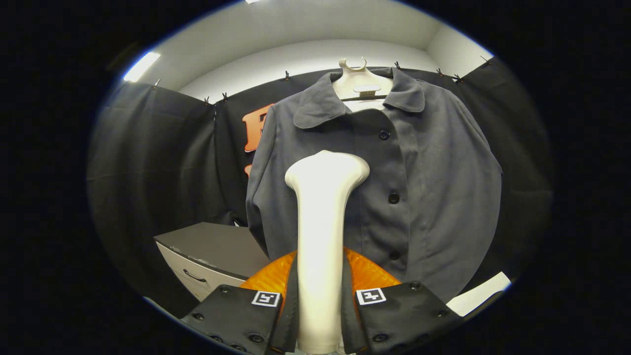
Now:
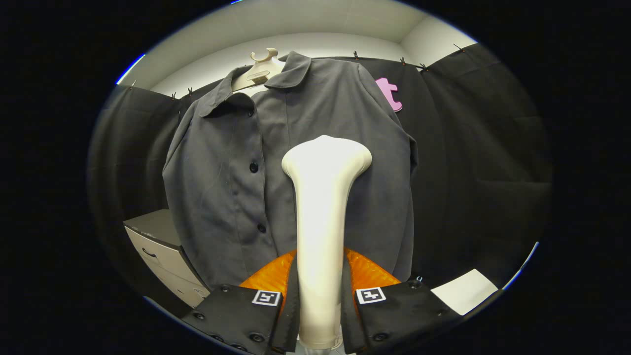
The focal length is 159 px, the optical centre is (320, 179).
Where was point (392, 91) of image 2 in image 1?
hidden
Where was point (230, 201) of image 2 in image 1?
[361, 233]
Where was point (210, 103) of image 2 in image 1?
[310, 113]
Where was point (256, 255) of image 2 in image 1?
hidden
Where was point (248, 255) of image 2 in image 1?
hidden
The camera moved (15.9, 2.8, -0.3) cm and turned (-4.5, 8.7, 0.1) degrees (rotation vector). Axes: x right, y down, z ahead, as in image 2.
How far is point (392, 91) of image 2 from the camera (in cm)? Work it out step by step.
In image 1: hidden, so can't triangulate
Depth ≈ 71.0 cm
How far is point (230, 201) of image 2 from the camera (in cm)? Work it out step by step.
In image 1: (361, 233)
Lens distortion: too large to triangulate
Depth ≈ 20.9 cm
